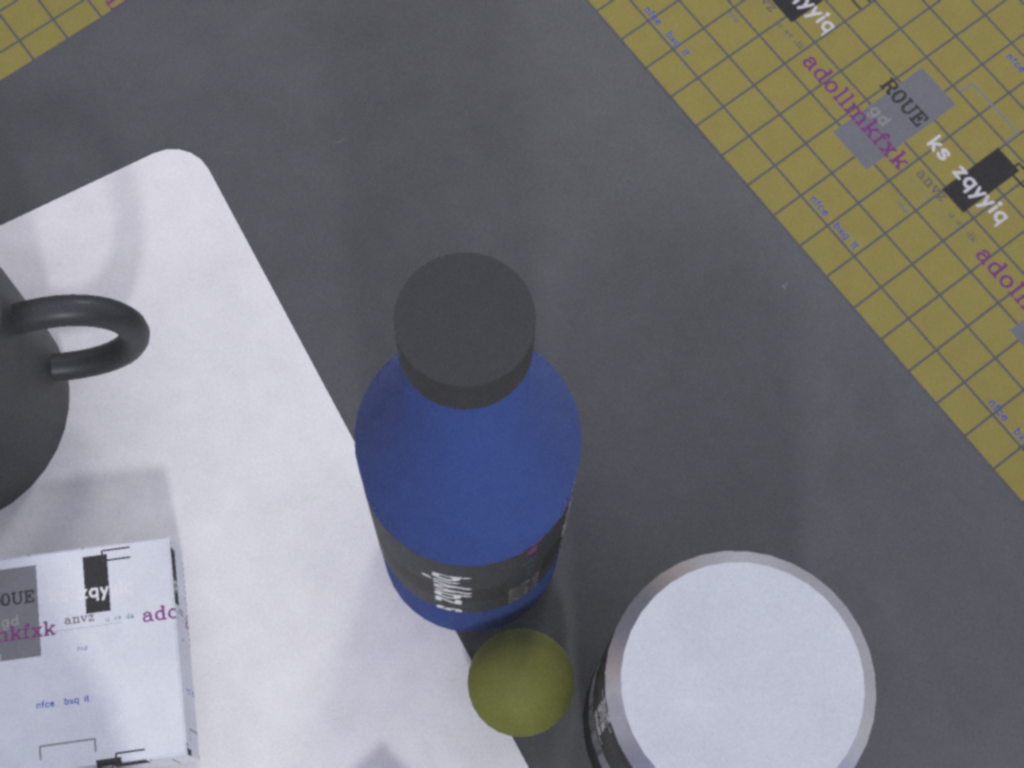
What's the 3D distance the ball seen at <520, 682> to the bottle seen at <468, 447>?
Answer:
15.5 centimetres
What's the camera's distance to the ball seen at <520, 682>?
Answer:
52.4 centimetres
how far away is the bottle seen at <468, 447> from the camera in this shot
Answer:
39.1 centimetres
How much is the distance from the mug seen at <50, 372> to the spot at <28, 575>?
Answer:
6.9 centimetres
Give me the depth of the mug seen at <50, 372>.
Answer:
55.9 centimetres
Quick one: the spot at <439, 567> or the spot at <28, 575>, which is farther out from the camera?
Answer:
the spot at <28, 575>
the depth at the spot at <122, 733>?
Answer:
52.6 centimetres
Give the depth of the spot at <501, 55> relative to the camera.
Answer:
62.8 centimetres
